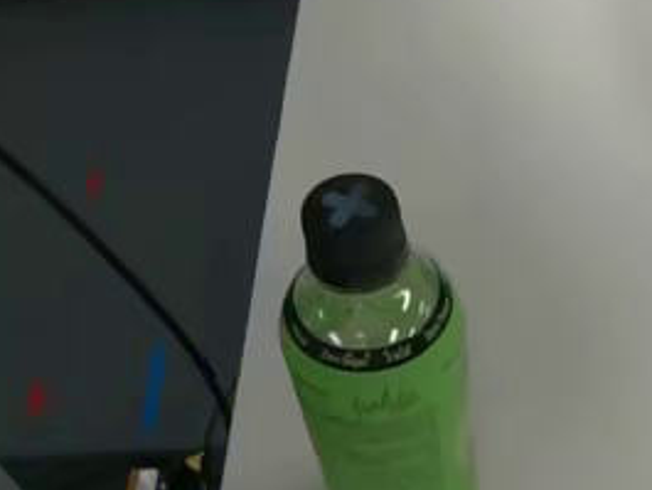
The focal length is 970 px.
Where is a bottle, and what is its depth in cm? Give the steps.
Position in the image: (382, 397)
Edge pixels: (291, 382), (468, 369)
Apparent size = sqrt((468 - 291)**2 + (382 - 369)**2) = 177 px
True size ~ 6.0 cm
Distance = focal length * true size / apparent size = 970 * 6.0 / 177 = 32.9 cm
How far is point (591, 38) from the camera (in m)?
0.671
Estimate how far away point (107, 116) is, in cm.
174.5
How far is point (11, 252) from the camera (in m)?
1.549
